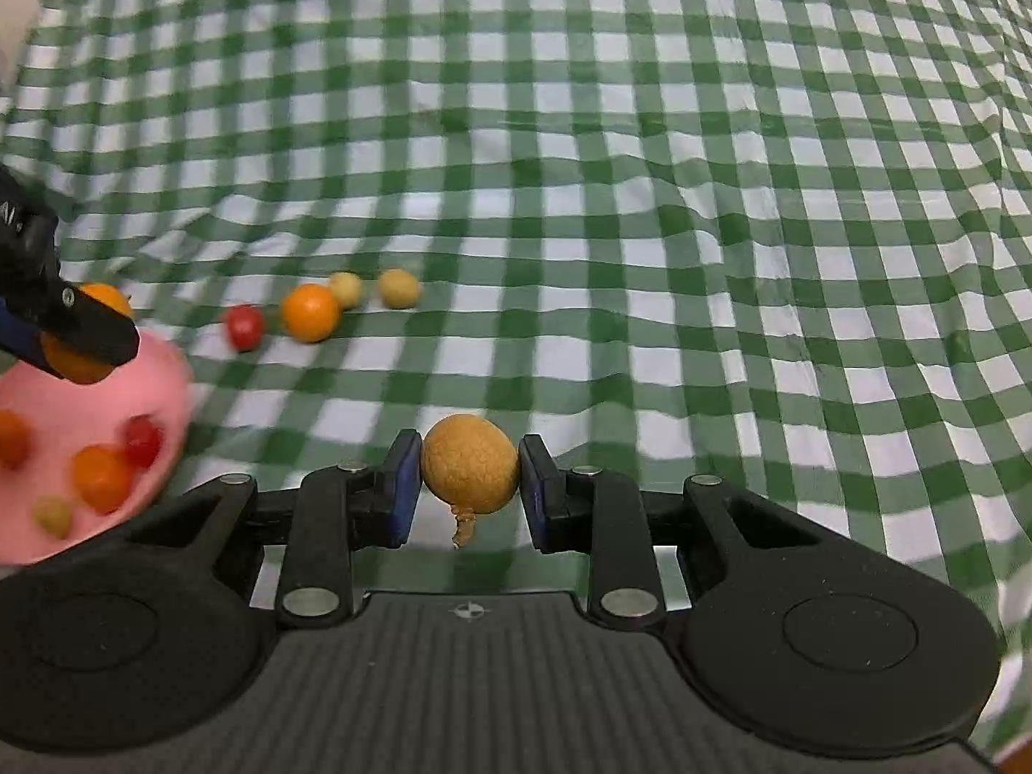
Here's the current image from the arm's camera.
Prompt: Along the viewing direction, how far away is the pink plate?
Response: Around 0.283 m

Prompt: What does the orange fruit at (310, 312) measure across?
Response: Around 0.038 m

Prompt: Depth comparison between the red tomato at (242, 321) and the red fruit at (142, 439): which is farther?
Response: The red tomato

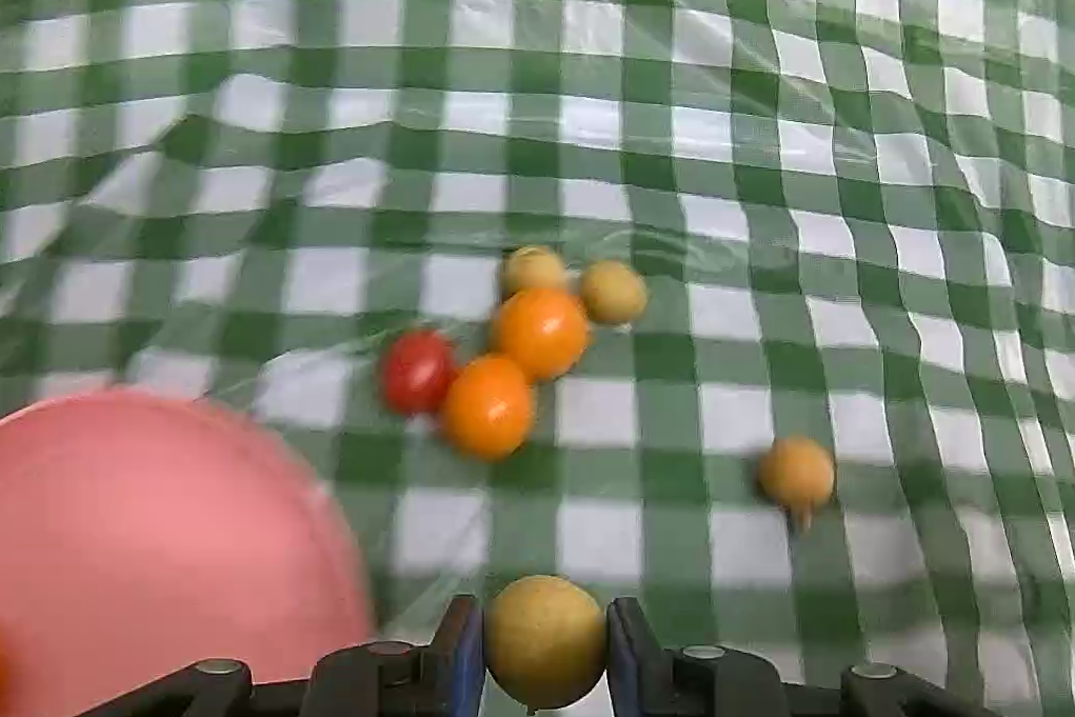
Prompt: Along the viewing direction, how far away is the red tomato at (414, 375)?
Response: Around 0.302 m

Prompt: What does the red tomato at (414, 375) measure across?
Response: Around 0.031 m

Prompt: Depth comparison between the yellow fruit at (543, 636) and the pink plate: which is farther?
Response: The pink plate

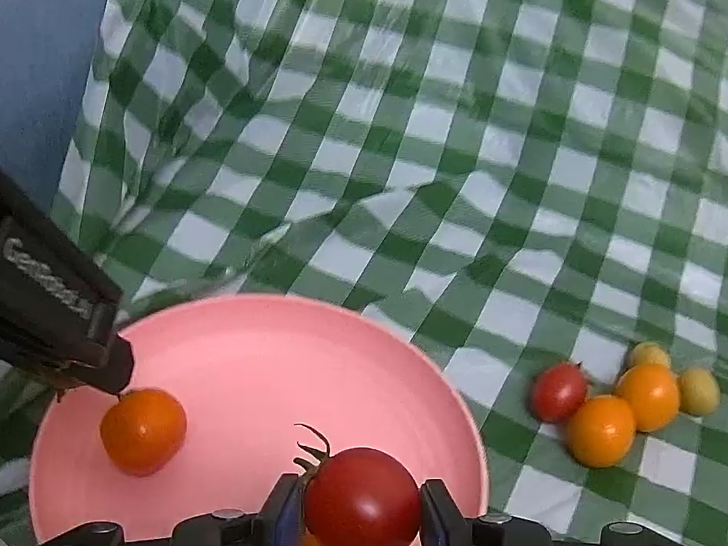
Prompt: Along the viewing direction, how far away is the red cherry tomato at (559, 388)?
Response: Around 0.302 m

Prompt: What does the red cherry tomato at (559, 388) measure across?
Response: Around 0.036 m

